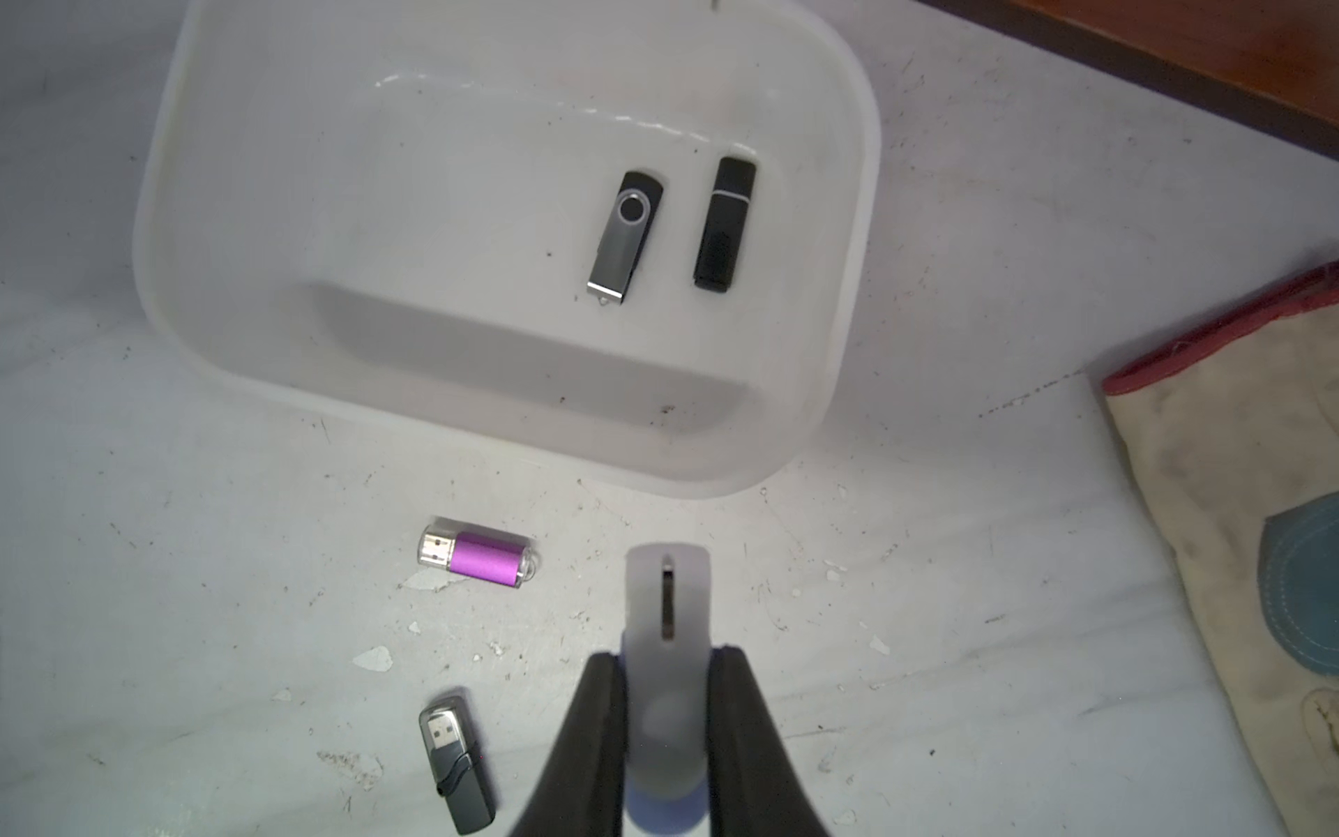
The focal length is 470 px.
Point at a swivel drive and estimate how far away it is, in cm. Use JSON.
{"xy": [623, 240], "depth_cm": 21.3}
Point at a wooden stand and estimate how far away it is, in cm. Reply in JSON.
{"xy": [1158, 45], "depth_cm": 20.8}
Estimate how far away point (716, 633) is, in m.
0.21
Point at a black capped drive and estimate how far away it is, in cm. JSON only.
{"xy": [724, 223], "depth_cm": 21.2}
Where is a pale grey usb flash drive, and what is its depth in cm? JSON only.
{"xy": [667, 609], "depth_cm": 8.8}
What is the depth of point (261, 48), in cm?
19.7
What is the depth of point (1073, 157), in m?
0.22
